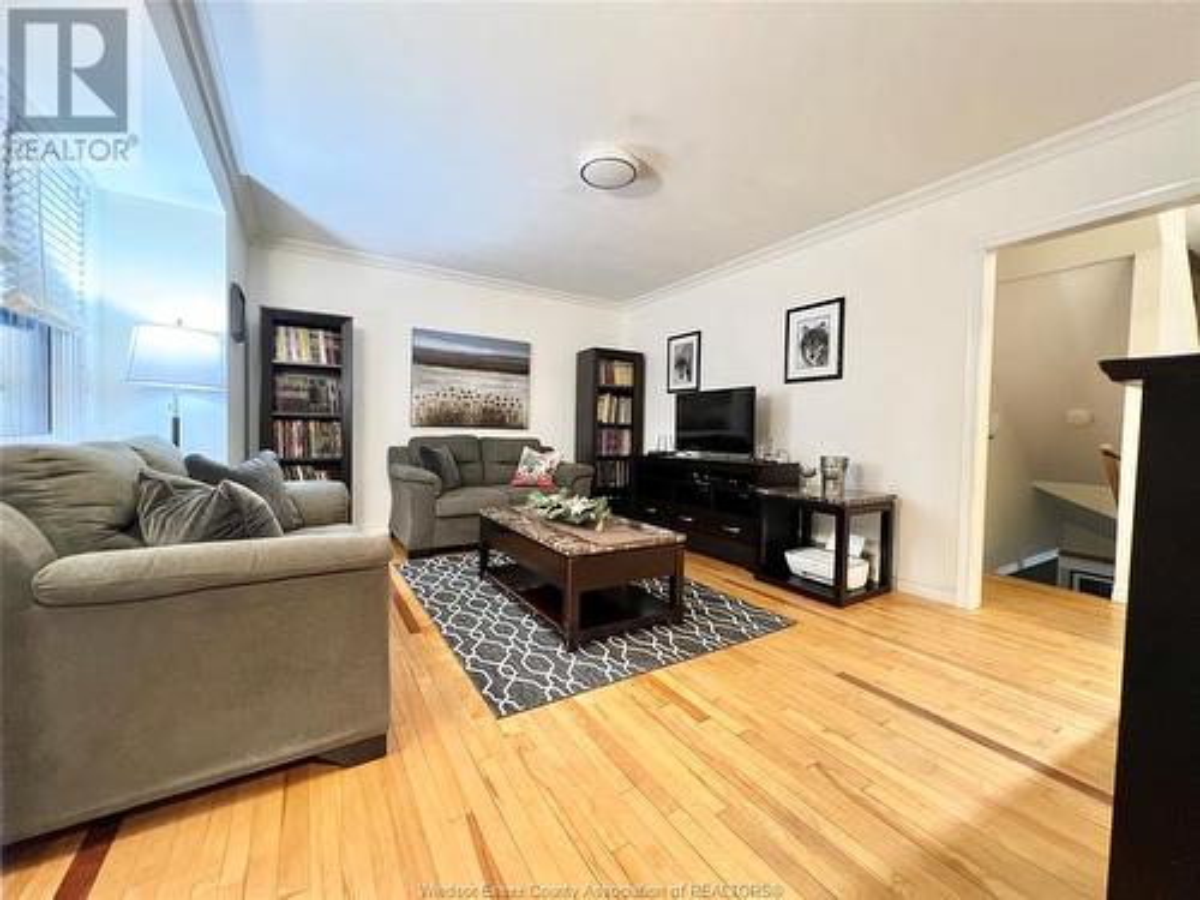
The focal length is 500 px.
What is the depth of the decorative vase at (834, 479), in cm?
298.0
